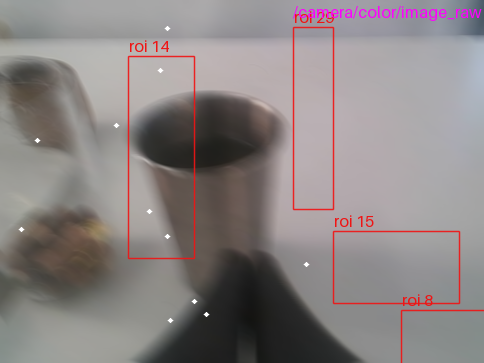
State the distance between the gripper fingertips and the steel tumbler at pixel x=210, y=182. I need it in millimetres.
103 millimeters

